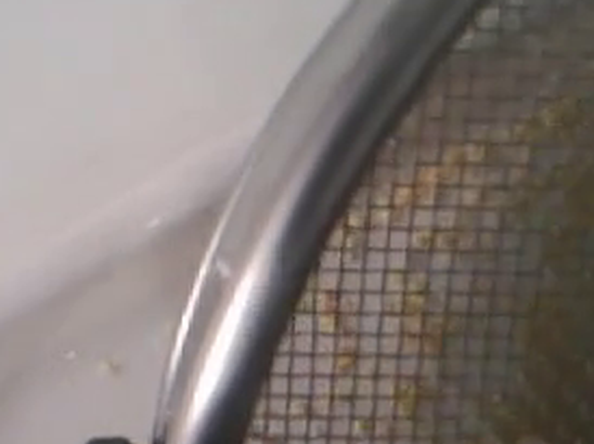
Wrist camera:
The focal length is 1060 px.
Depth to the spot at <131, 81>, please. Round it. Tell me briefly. Around 15 centimeters.
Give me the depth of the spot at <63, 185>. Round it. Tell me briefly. The spot at <63, 185> sits about 15 centimeters away.
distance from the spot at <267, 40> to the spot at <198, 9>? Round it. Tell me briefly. Roughly 1 centimeter in a straight line.
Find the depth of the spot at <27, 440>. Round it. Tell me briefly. Maybe 15 centimeters.
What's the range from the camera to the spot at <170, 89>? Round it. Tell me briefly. It's roughly 15 centimeters from the lens.
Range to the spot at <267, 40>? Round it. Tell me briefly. Somewhere near 15 centimeters.
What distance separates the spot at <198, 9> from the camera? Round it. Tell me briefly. I'd say 15 centimeters.
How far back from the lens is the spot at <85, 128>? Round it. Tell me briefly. About 15 centimeters from the camera.
